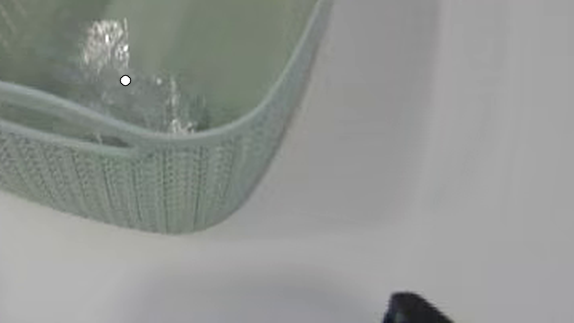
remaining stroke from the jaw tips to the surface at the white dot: 20 cm
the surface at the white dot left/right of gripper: left
